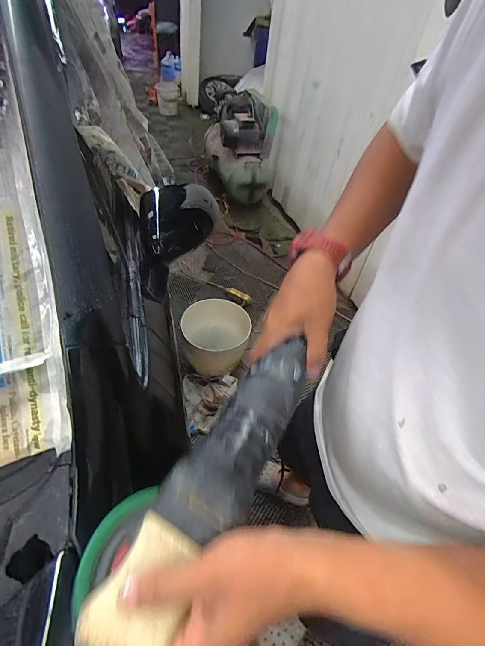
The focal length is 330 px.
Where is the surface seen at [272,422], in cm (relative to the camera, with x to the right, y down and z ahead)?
(3.0, 10.1, 33.6)

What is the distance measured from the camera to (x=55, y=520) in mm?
341

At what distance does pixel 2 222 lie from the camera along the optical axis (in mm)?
412

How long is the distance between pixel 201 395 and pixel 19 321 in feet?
3.97

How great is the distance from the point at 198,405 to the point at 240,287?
93.0 centimetres

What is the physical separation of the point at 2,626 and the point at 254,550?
242 mm

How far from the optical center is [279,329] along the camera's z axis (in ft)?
1.27

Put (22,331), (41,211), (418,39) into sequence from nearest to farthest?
(22,331) → (41,211) → (418,39)

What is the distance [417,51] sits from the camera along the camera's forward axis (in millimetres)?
1392

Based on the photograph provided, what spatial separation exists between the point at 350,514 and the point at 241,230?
95.48 inches

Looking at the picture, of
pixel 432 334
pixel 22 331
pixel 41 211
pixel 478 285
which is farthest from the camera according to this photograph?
pixel 41 211

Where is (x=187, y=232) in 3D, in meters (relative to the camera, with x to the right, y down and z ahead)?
(-0.116, -0.189, 0.696)

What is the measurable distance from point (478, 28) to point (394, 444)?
0.33 metres

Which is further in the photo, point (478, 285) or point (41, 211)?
point (41, 211)

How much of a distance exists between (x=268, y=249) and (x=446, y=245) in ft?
7.72

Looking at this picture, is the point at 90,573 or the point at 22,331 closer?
the point at 90,573

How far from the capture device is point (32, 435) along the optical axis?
364 millimetres

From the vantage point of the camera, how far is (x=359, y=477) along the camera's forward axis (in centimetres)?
38.2

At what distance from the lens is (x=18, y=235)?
1.363ft

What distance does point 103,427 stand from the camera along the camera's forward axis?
2.628 ft

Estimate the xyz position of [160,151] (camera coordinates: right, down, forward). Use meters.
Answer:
(-0.350, -0.727, 1.413)

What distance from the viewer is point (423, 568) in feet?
0.86

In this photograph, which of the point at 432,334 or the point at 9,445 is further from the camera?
the point at 9,445
